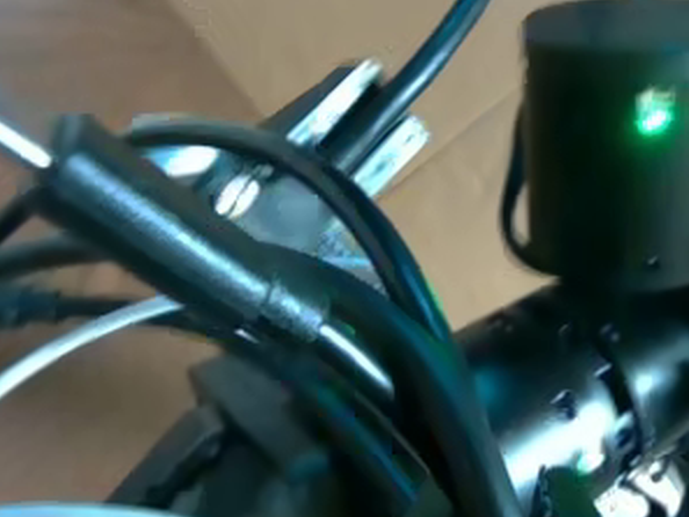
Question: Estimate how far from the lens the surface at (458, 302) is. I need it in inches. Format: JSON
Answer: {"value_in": 35.7}

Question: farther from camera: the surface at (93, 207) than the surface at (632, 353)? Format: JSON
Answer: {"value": false}

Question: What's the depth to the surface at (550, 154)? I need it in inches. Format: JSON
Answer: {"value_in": 6.5}

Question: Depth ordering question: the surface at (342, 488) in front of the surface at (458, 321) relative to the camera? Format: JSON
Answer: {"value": true}

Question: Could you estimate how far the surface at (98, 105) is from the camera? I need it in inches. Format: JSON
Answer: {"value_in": 28.2}

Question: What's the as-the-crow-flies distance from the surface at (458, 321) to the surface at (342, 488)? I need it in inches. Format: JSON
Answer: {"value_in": 30.7}

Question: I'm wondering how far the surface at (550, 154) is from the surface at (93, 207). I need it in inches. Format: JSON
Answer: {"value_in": 4.1}

